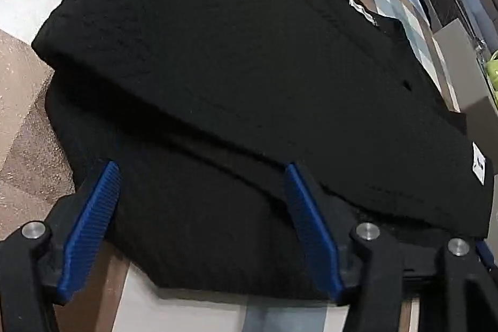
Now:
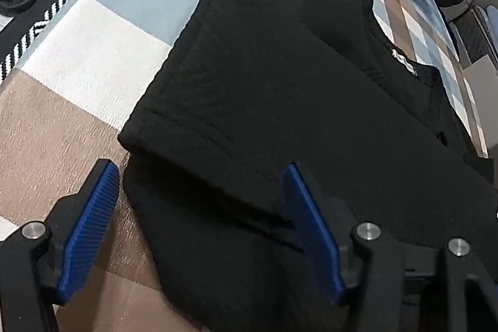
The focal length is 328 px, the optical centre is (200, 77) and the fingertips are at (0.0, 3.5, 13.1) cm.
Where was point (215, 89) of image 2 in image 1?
out of view
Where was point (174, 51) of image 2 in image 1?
out of view
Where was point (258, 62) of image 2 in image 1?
out of view
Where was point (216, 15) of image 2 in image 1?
out of view
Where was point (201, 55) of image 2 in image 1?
out of view
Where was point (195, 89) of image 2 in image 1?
out of view
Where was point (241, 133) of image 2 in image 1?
[157, 41]
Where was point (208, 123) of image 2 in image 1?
[117, 26]
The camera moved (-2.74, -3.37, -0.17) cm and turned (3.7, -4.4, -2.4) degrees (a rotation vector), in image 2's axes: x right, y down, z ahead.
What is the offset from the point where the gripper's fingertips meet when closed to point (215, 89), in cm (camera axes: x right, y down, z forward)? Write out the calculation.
Same point in image 1: out of view, so can't triangulate
Estimated depth ≈ 16.6 cm
Right of the camera = (x − centre x) × depth ÷ focal length = (215 − 200) × 16.6 ÷ 328 = 0.8 cm
Down from the camera = (y − centre y) × depth ÷ focal length = (89 − 77) × 16.6 ÷ 328 = 0.6 cm
From the fingertips = (right, down, depth) − fingertips = (0.8, 0.6, 16.6) − (0.0, 3.5, 13.1) = (0.8, -2.9, 3.5) cm
If I closed now, would that point be between the fingertips? no
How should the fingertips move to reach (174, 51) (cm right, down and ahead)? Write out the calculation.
Same point in image 1: out of view, so can't triangulate
Estimated depth ≈ 17.1 cm
Right of the camera = (x − centre x) × depth ÷ focal length = (174 − 200) × 17.1 ÷ 328 = -1.4 cm
Down from the camera = (y − centre y) × depth ÷ focal length = (51 − 77) × 17.1 ÷ 328 = -1.4 cm
From the fingertips = (right, down, depth) − fingertips = (-1.4, -1.4, 17.1) − (0.0, 3.5, 13.1) = (-1.4, -4.9, 4.0) cm
If I closed now, would that point be between the fingertips? no
